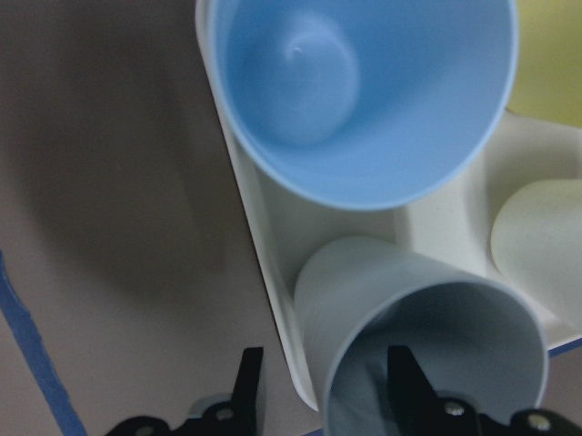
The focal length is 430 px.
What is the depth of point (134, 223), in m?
0.188
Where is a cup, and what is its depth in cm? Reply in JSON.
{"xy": [382, 291], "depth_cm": 14.0}
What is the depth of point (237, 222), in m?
0.197
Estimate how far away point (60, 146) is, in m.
0.173
